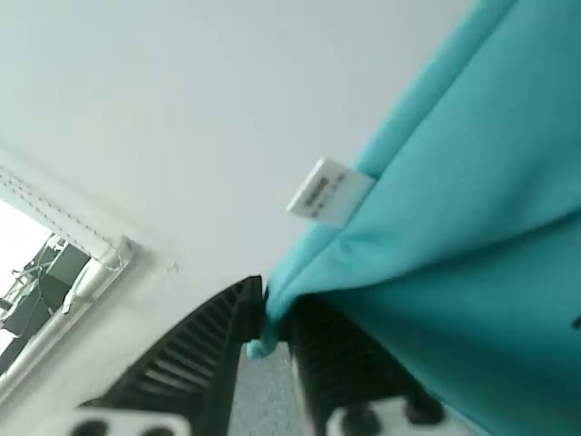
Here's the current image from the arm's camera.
- Would you say point x=103, y=241 lies more than 0.3 m from where the camera is?
- yep
- Distance of point x=18, y=420 relative to point x=31, y=137? I need it in m.
- ~0.554 m
- Which is farther away in this picture, point x=18, y=420 or point x=157, y=362?
- point x=18, y=420
- I'd like the distance from the camera to point x=31, y=137. I need it in m.
- ~0.525 m
- Point x=27, y=314 or point x=152, y=80: which one is nearer the camera?
- point x=152, y=80
- Find the distance between point x=27, y=314 and point x=157, y=362. I need it in m.
- ~0.693 m
- depth of point x=171, y=343
I need it in m.
- ~0.098 m
